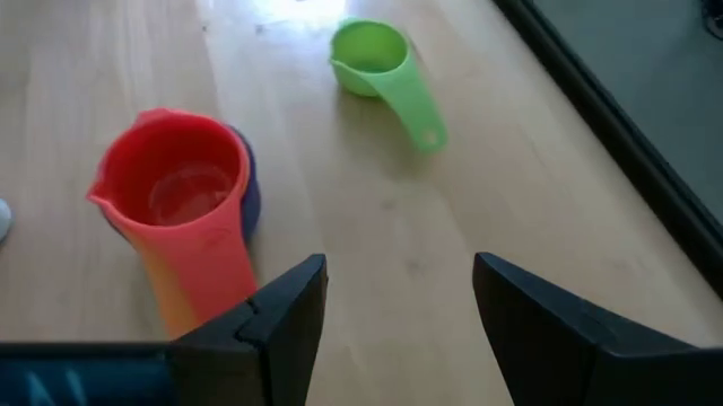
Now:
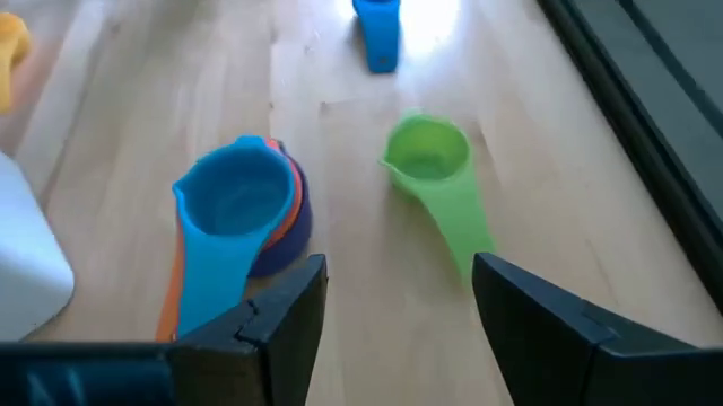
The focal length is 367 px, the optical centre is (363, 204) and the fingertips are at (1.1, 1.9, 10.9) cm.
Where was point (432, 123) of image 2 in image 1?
[370, 24]
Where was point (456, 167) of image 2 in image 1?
[400, 60]
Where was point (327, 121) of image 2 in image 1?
[265, 39]
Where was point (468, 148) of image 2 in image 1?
[405, 44]
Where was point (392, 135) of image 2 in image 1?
[336, 37]
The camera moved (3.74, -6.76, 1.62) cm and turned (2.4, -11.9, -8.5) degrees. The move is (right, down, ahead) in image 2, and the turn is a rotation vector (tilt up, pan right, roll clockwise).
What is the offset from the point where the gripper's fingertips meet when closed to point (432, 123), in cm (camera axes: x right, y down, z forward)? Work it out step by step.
Match in image 1: (370, 24)
Lens distortion: small
Without the rotation = (370, 24) rotated by (-2.4, 11.9, 8.5) degrees = (473, 46)
Parallax in y = 46 − 123 = -77 px
Pixels from centre = 46 − 204 = -158 px
Depth = (focal length × move down − pixels from centre × move ahead) ÷ parallax = (367 × (-6.76) − (-158) × 1.62) ÷ (-77) = (-2480.92 − (-255.96)) ÷ (-77) = -2224.96 ÷ (-77) = 28.9 cm
Right of the camera = (x − centre x) × depth ÷ focal length = (432 − 363) × 28.9 ÷ 367 = 5.4 cm
Down from the camera = (y − centre y) × depth ÷ focal length = (123 − 204) × 28.9 ÷ 367 = -6.4 cm
Offset = (right, down, depth) − fingertips = (5.4, -6.4, 28.9) − (1.1, 1.9, 10.9) = (4.3, -8.3, 18.0) cm
Between the fingers? no
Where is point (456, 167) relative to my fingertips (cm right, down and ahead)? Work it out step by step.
Match in image 1: (400, 60)
Lens distortion: small
Without the rotation = (400, 60) rotated by (-2.4, 11.9, 8.5) degrees = (499, 84)
Parallax in y = 84 − 167 = -83 px
Pixels from centre = 84 − 204 = -120 px
Depth = (focal length × move down − pixels from centre × move ahead) ÷ parallax = (367 × (-6.76) − (-120) × 1.62) ÷ (-83) = (-2480.92 − (-194.4)) ÷ (-83) = -2286.52 ÷ (-83) = 27.5 cm
Right of the camera = (x − centre x) × depth ÷ focal length = (456 − 363) × 27.5 ÷ 367 = 7.0 cm
Down from the camera = (y − centre y) × depth ÷ focal length = (167 − 204) × 27.5 ÷ 367 = -2.8 cm
Offset = (right, down, depth) − fingertips = (7.0, -2.8, 27.5) − (1.1, 1.9, 10.9) = (5.9, -4.7, 16.6) cm
Between the fingers? no
